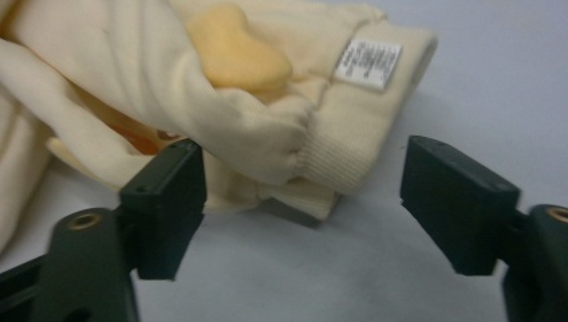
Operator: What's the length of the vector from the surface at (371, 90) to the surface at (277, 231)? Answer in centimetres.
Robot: 6.6 cm.
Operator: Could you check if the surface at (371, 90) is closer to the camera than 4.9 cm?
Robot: No.
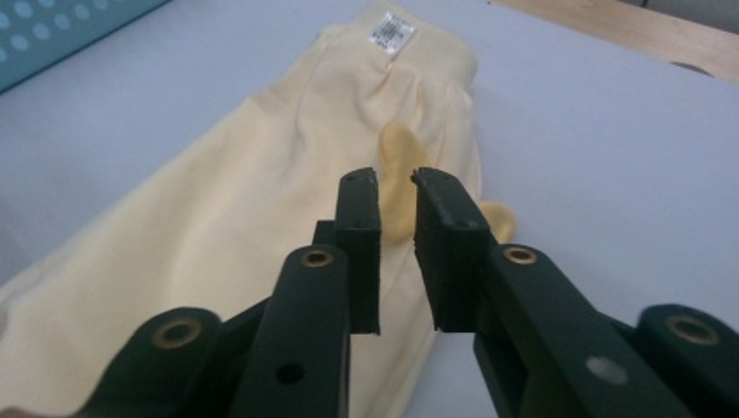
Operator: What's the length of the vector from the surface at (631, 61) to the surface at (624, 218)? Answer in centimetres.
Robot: 13.6 cm.
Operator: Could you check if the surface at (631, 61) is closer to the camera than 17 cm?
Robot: No.
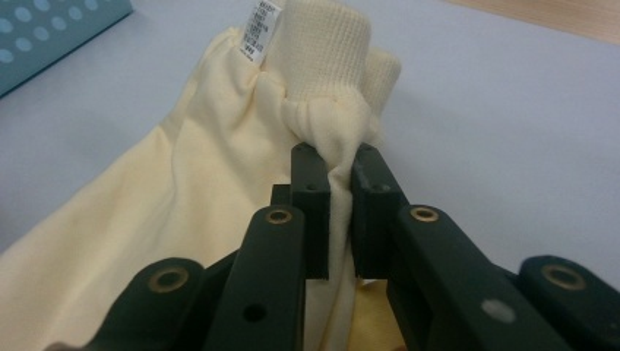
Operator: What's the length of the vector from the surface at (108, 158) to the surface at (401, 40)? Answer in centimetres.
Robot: 20.3 cm.
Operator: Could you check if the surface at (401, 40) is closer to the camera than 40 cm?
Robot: Yes.
